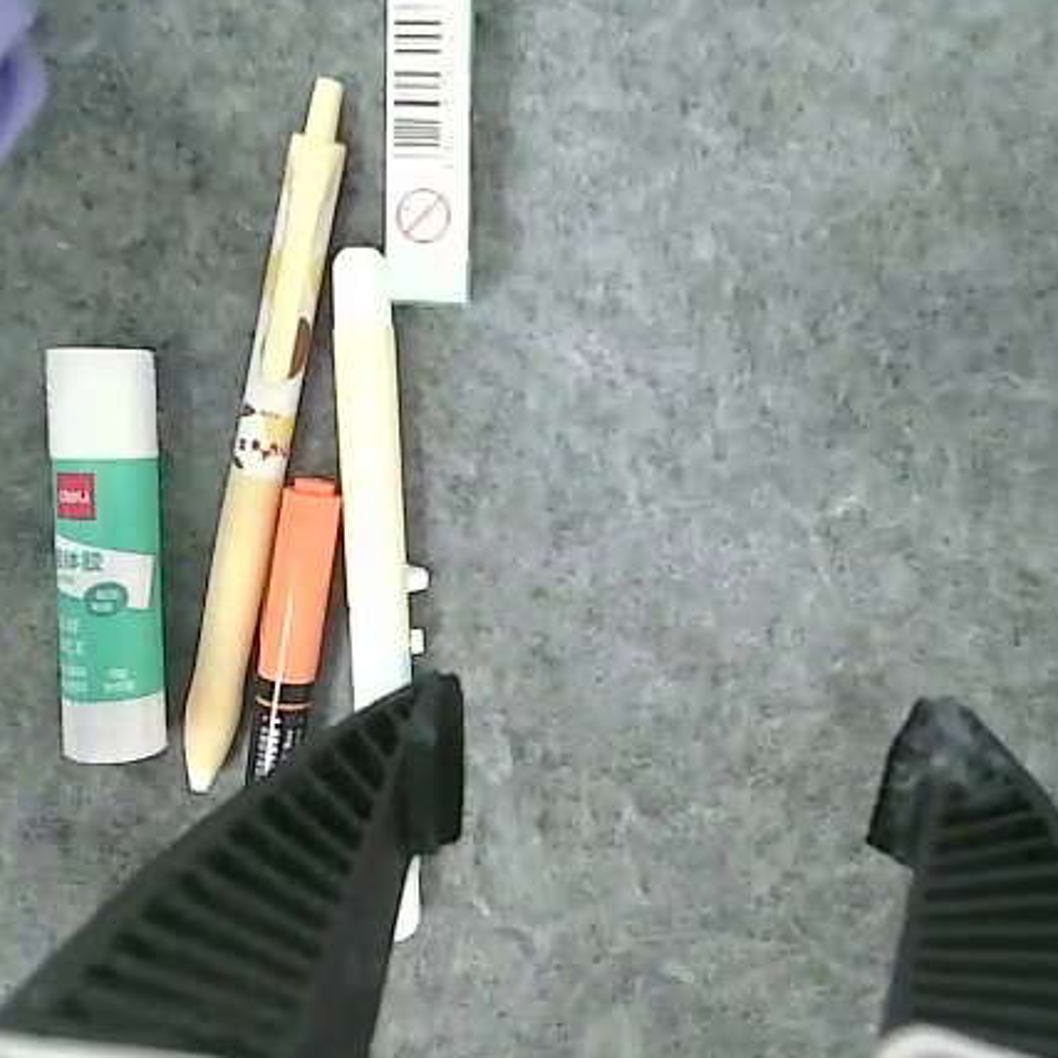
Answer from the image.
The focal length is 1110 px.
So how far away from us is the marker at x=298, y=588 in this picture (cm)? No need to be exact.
About 22 cm
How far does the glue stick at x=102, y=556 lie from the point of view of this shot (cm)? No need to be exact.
About 22 cm
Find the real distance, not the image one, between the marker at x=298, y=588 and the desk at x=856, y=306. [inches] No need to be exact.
About 5 in
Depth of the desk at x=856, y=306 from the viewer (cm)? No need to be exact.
About 23 cm
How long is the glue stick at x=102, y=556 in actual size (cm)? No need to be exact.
About 8 cm
